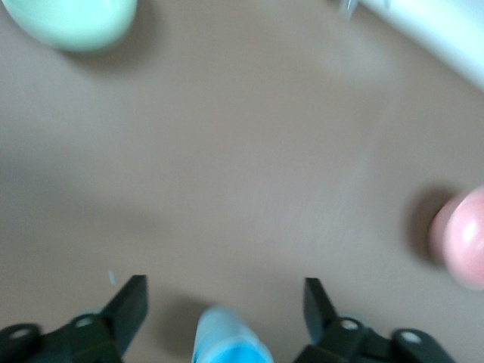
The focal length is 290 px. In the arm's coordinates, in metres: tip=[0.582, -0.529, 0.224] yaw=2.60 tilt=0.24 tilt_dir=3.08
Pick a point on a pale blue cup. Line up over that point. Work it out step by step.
Pale blue cup: at (224, 339)
Where the gripper would land: (200, 237)
Gap right in the picture ≈ 0.019 m
Gap up in the picture ≈ -0.100 m
Picture right, in the arm's axes = (cos(yaw), sin(yaw)) = (cos(2.60), sin(2.60)) = (-0.857, 0.516)
Picture up, in the arm's axes = (-sin(yaw), cos(yaw)) = (-0.516, -0.857)
Move = gap right * picture right + gap up * picture up = 0.019 * (-0.857, 0.516) + (-0.100) * (-0.516, -0.857) = (0.035, 0.096) m
Goal = tip + move = (0.582, -0.529) + (0.035, 0.096) = (0.617, -0.433) m
Length of the move = sqrt(0.035^2 + 0.096^2) = 0.102 m
Lined up to begin with (within 0.02 m)? 0.102 >= 0.02, so no
